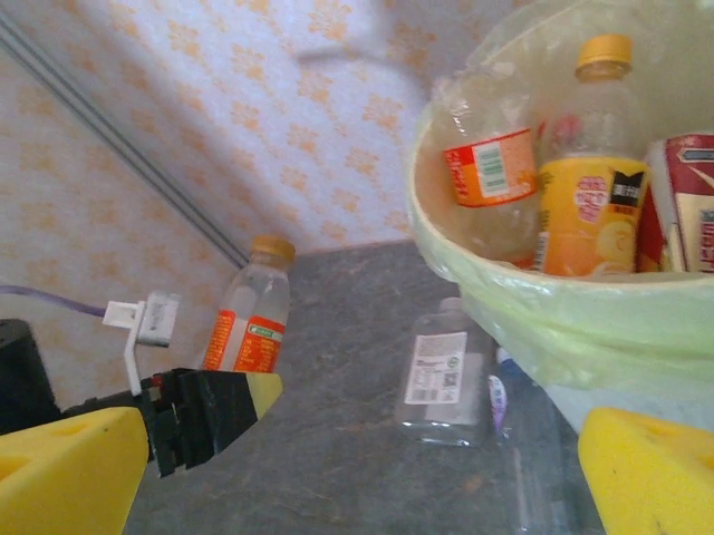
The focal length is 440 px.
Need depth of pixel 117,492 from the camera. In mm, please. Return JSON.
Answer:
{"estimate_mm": 84}
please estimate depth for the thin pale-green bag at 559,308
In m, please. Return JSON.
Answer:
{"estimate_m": 0.176}
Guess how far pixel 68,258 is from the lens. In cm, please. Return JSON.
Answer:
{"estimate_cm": 72.0}
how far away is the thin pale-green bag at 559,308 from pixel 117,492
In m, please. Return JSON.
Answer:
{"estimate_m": 0.160}
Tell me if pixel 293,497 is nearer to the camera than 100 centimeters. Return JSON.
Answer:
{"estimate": true}
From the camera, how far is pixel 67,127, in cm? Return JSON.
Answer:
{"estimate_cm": 72.8}
